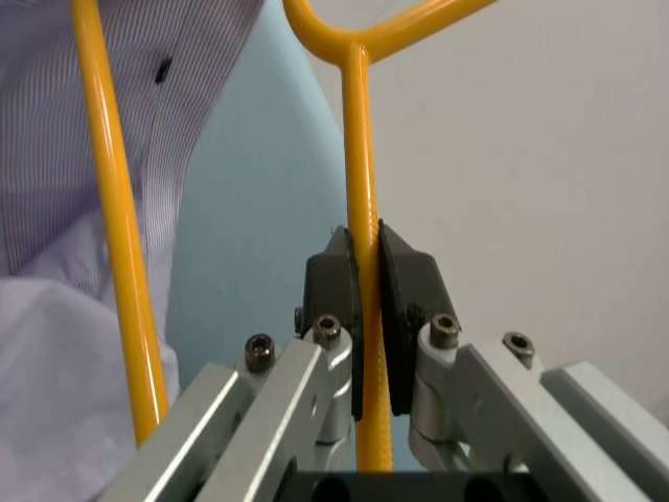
Q1. How far off is point [597, 134] from point [604, 111]? Give it in mm. Return JSON.
A1. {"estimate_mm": 28}

Q2. From where this photo was taken, how far away is point [249, 157]? Give it in mm. Return JSON.
A2. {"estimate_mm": 493}

Q3. At what distance from the camera does point [247, 152] appear? Give it in mm. Return JSON.
A3. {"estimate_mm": 492}

Q4. how far is point [247, 152] from point [260, 128] in real life
Give it in mm. Return JSON.
A4. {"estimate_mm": 33}

Q5. What's the range from the camera to point [484, 224]? Give it in mm. Return JSON.
A5. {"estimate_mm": 518}

Q6. 800 mm — is point [604, 111] closer than that to the camera? Return JSON.
A6. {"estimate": true}

Q7. Please report the distance between the lens and point [590, 153]. Give it in mm. Return JSON.
A7. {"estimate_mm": 515}

